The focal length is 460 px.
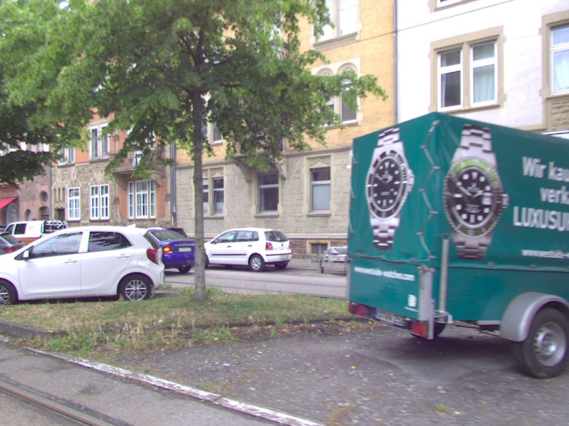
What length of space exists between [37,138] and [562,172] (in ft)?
39.8

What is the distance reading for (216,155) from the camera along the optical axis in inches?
856

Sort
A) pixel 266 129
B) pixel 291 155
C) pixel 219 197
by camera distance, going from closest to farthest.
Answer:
pixel 266 129, pixel 291 155, pixel 219 197

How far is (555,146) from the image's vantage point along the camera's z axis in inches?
178

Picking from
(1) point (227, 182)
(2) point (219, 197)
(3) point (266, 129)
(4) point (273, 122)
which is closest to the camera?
(4) point (273, 122)

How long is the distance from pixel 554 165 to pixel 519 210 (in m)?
0.61

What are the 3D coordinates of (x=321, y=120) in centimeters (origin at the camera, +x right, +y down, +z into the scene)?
(56, -137, 702)

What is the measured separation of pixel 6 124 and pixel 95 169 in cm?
1623

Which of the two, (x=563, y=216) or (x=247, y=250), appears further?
(x=247, y=250)

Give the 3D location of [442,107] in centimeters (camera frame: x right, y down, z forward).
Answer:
(135, -88, 395)

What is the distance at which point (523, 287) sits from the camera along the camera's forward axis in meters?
4.24

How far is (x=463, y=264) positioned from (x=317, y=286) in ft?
24.1

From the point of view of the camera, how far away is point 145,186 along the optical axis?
88.7 ft

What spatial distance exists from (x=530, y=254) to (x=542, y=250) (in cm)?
15

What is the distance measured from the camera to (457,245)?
3.97 m

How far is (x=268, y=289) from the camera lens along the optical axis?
1060cm

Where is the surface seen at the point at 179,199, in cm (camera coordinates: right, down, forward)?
(-538, -65, 2310)

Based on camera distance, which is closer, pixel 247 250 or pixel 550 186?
pixel 550 186

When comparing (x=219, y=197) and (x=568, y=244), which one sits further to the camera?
(x=219, y=197)

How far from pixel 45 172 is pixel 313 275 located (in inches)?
313

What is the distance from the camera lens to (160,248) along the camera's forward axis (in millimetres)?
9056

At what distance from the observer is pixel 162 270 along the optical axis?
8.78m

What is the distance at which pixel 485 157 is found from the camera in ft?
13.6
